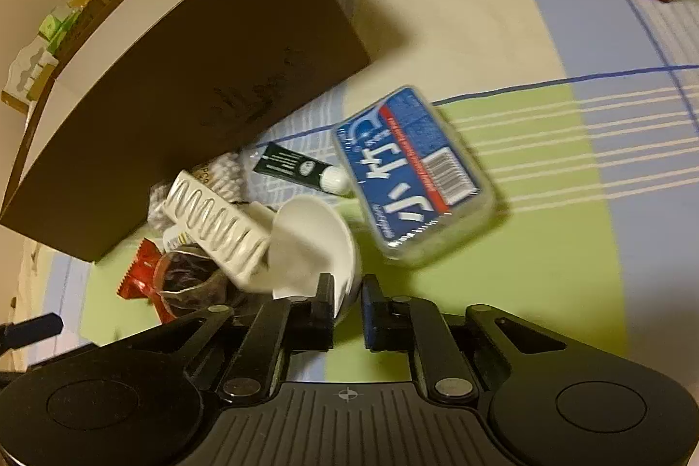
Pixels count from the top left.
Which way the dark tube at pixel (295, 163) moves to reach the blue-labelled case at pixel (410, 176), left or right in the image: right.
In terms of distance from the viewer, the dark tube at pixel (295, 163) is, compared with the white spoon at pixel (310, 243), farther.
In image terms, the vertical direction the dark tube at pixel (295, 163) must move to reach the white spoon at pixel (310, 243) is down.
